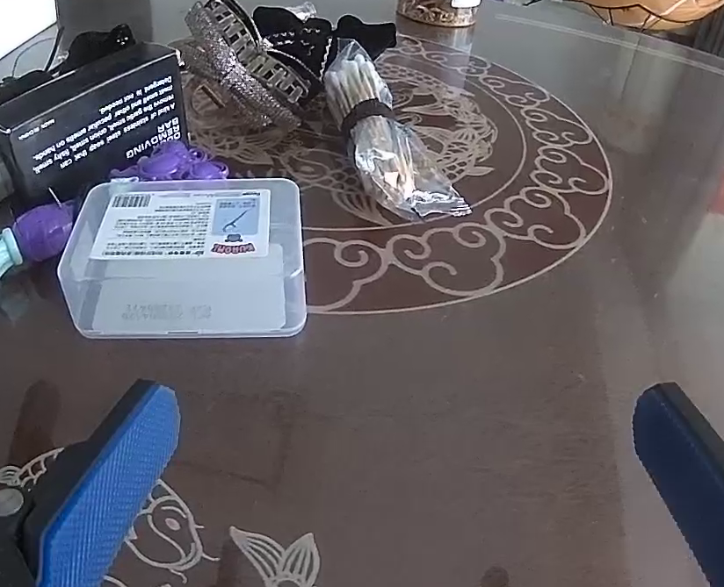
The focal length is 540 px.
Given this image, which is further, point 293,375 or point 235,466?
point 293,375

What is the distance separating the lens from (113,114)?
8.82 inches

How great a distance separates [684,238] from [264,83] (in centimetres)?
24.9

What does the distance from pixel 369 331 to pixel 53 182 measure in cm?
15.3

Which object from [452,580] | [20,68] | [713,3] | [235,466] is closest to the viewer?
[452,580]

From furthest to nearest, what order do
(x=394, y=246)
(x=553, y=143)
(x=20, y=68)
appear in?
(x=20, y=68), (x=553, y=143), (x=394, y=246)

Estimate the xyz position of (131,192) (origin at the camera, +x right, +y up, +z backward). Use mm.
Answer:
(-91, 37, -196)

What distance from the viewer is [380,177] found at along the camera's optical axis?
0.767ft

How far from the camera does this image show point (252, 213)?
19.3 cm

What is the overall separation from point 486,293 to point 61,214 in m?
0.18

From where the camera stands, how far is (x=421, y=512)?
0.15 meters

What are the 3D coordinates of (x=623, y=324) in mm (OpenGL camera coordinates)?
(111, -15, -213)

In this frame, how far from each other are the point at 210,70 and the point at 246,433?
0.19m

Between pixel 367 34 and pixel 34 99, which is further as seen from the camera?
pixel 367 34

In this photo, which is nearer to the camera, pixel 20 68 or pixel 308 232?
pixel 308 232

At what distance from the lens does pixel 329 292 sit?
0.21m

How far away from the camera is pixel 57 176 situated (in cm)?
21.1

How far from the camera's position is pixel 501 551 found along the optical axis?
146mm

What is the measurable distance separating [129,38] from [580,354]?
12.41 inches

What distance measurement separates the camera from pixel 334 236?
0.24 meters

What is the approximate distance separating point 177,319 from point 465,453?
10.7cm

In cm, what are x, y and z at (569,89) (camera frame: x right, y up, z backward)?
(16.6, 16.1, -38.7)

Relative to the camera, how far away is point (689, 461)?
0.08 metres
